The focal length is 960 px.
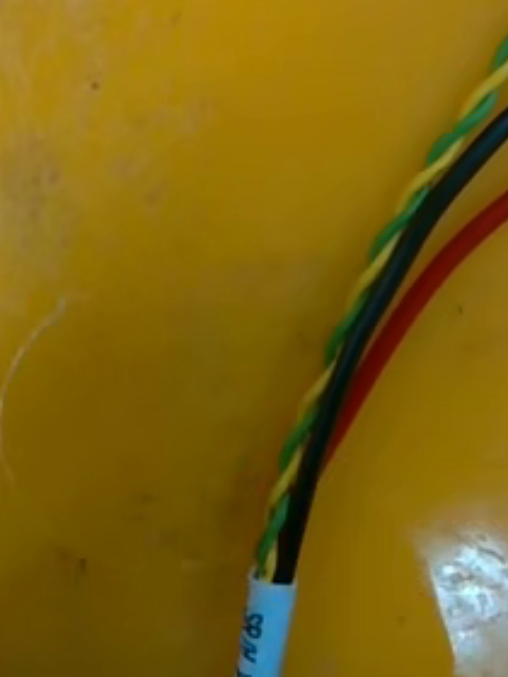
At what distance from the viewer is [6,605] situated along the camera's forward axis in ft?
0.32

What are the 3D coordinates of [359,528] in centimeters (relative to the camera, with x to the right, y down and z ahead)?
(1.0, 1.9, 9.8)

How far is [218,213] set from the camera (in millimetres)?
83

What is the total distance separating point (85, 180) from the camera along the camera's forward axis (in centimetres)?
8.0

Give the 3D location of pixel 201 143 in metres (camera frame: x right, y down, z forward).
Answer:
(-0.004, -0.017, 0.080)

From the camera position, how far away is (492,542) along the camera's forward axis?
10.0 centimetres

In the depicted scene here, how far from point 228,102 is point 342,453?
0.117 feet

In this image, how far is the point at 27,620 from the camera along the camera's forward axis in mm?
99

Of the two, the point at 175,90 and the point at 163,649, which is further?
the point at 163,649

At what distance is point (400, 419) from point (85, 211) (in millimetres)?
36

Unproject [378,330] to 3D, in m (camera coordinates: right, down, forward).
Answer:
(0.011, -0.001, 0.089)

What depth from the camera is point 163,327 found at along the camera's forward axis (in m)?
0.09

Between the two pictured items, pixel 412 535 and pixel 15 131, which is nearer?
pixel 15 131

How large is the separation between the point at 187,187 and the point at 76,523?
0.118 feet

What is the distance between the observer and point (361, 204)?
84 mm

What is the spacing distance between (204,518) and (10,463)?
20 mm

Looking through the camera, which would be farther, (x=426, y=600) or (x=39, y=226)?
(x=426, y=600)

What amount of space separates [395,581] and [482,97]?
50 mm

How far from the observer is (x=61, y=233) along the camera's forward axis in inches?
3.24

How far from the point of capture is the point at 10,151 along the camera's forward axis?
3.10 inches

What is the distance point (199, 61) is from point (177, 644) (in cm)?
6.0
